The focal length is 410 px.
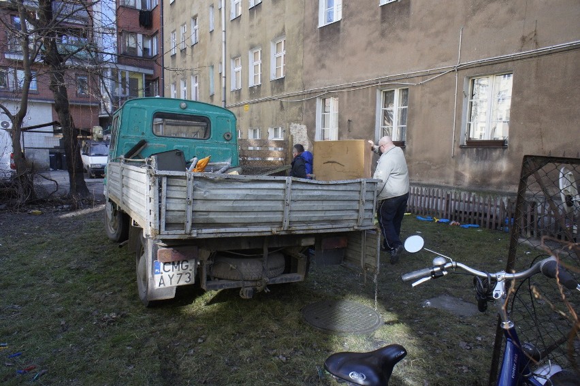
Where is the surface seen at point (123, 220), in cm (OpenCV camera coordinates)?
(-254, 42, 633)

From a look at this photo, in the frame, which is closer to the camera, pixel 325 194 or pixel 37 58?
pixel 325 194

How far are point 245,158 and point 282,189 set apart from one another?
334 inches

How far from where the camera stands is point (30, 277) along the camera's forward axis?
5.45 m

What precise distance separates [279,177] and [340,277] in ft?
8.23

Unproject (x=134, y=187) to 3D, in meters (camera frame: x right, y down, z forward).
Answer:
(-1.52, -0.05, 4.04)

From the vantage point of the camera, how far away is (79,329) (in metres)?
3.95

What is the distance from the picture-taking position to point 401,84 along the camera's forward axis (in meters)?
10.8

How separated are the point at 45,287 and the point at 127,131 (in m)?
2.51

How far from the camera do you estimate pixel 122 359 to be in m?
3.40

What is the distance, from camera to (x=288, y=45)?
50.4 feet

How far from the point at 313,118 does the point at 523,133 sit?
7233mm

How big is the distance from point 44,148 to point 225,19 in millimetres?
13975

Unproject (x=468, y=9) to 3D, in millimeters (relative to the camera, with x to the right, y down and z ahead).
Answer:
(3966, -4064, 9203)

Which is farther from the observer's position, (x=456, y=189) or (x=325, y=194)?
(x=456, y=189)

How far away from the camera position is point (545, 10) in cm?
798

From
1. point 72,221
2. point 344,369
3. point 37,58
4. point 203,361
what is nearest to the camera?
point 344,369

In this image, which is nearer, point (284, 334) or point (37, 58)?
point (284, 334)

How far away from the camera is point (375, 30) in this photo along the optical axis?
11.5 metres

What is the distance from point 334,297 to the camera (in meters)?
4.91

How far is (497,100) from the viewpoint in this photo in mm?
9055

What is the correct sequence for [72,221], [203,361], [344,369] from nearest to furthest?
[344,369] → [203,361] → [72,221]

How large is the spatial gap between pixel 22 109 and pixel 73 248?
6.11m
